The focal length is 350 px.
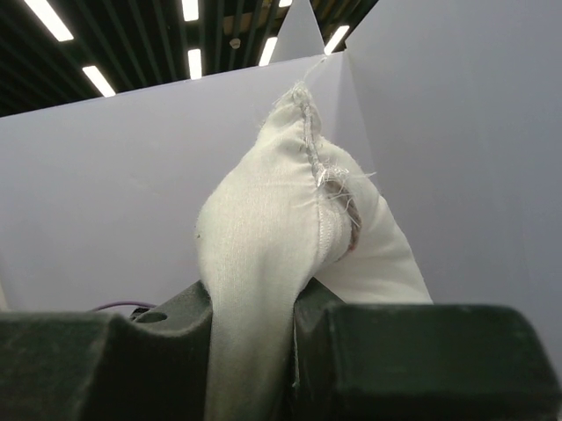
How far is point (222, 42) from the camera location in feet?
10.63

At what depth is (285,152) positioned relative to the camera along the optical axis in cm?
10.7

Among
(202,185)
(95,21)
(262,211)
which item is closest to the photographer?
(262,211)

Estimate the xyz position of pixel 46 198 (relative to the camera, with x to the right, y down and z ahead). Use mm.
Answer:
(-584, -31, 854)

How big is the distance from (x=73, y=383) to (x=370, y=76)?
1.01 m

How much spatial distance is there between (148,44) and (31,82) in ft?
3.51

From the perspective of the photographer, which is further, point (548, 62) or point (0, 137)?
point (0, 137)

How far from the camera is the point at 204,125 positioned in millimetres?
925

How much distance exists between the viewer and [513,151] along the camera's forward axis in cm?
57.6

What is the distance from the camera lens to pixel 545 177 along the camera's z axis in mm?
532

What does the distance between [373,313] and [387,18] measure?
3.058 feet

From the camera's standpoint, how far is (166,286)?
2.931 ft

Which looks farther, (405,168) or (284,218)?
(405,168)

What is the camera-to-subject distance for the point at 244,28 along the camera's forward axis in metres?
3.11

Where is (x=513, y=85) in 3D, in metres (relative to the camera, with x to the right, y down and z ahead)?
(0.371, -0.199, 0.547)

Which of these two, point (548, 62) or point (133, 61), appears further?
point (133, 61)

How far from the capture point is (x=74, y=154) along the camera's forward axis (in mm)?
868

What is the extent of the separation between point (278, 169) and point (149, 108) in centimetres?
90.5

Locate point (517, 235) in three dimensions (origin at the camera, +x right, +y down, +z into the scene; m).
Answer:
(0.421, 0.045, 0.607)

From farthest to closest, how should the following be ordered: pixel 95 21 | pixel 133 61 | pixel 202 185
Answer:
1. pixel 133 61
2. pixel 95 21
3. pixel 202 185

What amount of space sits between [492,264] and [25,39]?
327.7 centimetres

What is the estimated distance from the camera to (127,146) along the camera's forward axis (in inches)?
35.06

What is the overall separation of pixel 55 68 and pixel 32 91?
47.7cm
